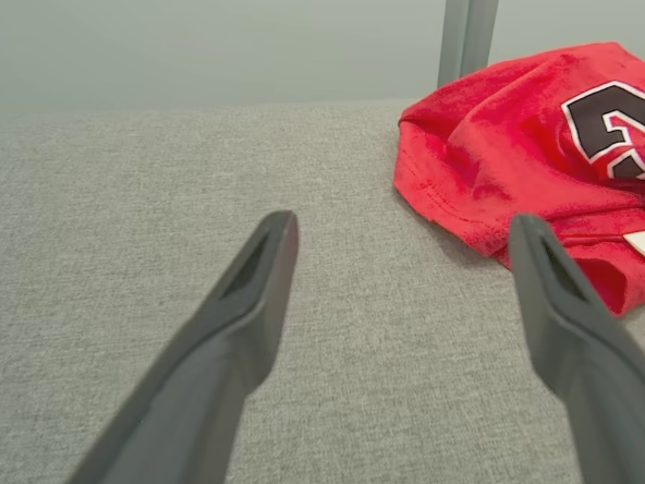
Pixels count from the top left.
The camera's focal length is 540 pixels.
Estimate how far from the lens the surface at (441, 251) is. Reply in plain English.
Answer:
That's 25.2 centimeters.
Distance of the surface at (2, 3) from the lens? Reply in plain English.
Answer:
Looks like 61.0 centimeters.
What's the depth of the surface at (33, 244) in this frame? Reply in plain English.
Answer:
Estimated at 26.6 centimeters.
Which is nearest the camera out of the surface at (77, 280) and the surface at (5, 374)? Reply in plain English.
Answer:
The nearer one is the surface at (5, 374).
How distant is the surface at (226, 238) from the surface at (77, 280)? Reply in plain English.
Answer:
Close to 6.6 centimeters.
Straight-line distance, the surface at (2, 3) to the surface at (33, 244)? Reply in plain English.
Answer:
Best guess: 49.2 centimeters.
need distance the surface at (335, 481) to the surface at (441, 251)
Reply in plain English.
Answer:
Just about 11.8 centimeters.
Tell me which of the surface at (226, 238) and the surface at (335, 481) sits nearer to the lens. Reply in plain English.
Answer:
That would be the surface at (335, 481).
